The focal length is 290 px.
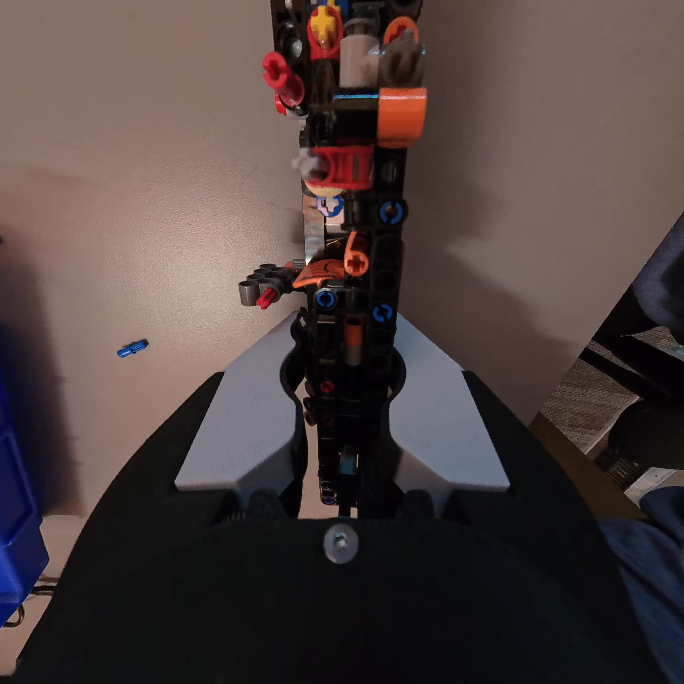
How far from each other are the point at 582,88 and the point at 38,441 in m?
0.391

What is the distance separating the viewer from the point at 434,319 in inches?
7.86

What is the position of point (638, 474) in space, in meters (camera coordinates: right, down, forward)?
(1.448, 0.646, 1.415)

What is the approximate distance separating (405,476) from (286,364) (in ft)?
0.163

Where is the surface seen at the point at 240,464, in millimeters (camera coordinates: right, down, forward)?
(-23, 28, 66)

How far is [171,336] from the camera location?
18.1 cm

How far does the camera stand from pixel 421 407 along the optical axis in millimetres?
80

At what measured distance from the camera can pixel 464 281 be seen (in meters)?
0.189

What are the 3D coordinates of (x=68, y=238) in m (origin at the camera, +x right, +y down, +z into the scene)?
(-0.139, -0.053, 0.148)

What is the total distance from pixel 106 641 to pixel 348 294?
79 millimetres

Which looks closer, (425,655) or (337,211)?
(425,655)

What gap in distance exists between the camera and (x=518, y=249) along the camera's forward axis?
18.3 centimetres

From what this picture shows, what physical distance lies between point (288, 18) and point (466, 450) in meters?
0.120

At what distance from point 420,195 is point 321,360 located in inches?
4.67

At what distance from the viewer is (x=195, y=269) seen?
164 mm

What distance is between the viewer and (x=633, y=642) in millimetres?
42

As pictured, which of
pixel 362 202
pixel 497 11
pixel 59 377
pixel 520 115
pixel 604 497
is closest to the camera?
pixel 362 202

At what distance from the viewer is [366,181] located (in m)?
0.068

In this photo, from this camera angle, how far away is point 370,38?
6.0cm

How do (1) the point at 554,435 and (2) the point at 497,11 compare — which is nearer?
(2) the point at 497,11

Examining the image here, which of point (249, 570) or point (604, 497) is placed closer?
point (249, 570)

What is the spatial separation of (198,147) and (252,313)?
8.7 centimetres

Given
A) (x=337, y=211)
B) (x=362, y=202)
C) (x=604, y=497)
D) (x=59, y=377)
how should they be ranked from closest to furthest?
(x=362, y=202), (x=337, y=211), (x=59, y=377), (x=604, y=497)
